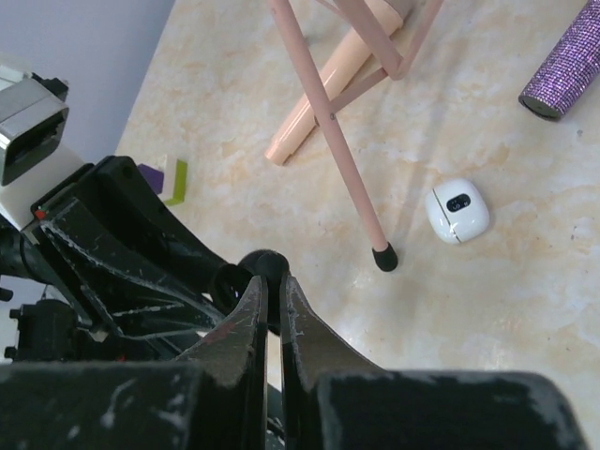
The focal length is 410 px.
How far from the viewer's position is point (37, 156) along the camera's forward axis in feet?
0.705

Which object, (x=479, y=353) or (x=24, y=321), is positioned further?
(x=24, y=321)

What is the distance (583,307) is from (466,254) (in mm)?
88

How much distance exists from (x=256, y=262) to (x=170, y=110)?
544 millimetres

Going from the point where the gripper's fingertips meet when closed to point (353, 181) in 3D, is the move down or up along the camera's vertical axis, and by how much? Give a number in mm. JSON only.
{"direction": "up", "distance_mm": 56}

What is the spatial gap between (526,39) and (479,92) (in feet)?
0.188

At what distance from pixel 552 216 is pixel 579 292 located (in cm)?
6.0

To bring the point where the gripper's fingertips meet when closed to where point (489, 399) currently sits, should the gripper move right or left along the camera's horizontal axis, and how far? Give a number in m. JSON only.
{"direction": "right", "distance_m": 0.024}

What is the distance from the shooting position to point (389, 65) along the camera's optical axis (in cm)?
38.0

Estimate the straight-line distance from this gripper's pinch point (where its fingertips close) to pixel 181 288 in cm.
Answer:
10.9

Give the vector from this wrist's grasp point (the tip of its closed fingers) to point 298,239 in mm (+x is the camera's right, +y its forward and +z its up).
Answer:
(6, 304, 5)

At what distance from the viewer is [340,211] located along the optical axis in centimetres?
43.0

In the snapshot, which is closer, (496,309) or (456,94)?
(496,309)

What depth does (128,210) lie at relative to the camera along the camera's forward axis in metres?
0.249

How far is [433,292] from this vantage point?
35.2 cm

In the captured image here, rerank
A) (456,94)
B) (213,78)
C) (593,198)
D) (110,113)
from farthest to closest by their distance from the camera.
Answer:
(110,113), (213,78), (456,94), (593,198)

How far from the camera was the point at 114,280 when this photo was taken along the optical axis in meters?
0.244

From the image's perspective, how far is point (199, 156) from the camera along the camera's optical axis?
0.604 metres

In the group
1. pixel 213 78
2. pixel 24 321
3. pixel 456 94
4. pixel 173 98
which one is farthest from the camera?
pixel 173 98

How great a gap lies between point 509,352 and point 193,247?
0.804 feet

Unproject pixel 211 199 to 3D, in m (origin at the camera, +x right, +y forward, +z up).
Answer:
(-0.124, 0.561, 0.036)

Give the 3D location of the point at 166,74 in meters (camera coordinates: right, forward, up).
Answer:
(-0.245, 0.734, 0.275)

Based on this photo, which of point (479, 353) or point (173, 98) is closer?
point (479, 353)

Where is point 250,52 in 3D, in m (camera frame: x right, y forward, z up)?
(-0.073, 0.598, 0.255)

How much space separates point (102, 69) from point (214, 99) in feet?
1.031

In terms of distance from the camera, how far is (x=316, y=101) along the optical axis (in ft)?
0.929

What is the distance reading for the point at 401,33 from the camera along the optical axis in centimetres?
44.4
